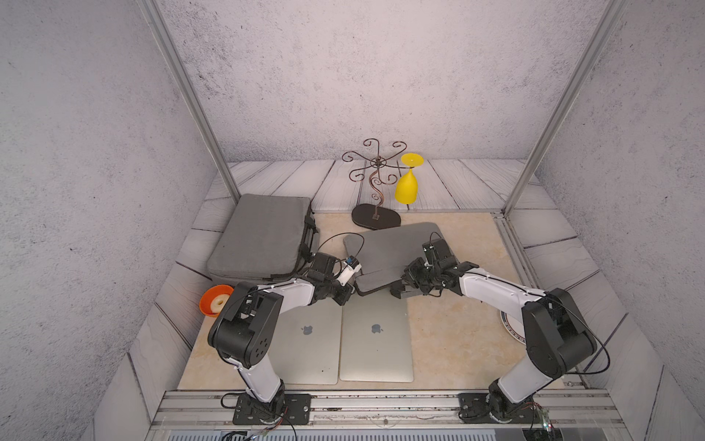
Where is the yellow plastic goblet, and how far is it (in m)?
(406, 184), 0.979 m
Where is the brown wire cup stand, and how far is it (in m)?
(376, 215), 1.180 m
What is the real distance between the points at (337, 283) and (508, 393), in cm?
50.5
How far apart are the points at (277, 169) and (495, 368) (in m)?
1.023
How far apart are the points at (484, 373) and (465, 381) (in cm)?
6.0
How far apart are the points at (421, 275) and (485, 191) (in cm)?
62.2
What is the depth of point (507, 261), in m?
1.067
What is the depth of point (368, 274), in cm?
94.3
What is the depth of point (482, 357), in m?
0.838
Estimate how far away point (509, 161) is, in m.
1.084
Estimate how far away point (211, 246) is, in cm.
99.9
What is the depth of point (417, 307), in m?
0.941
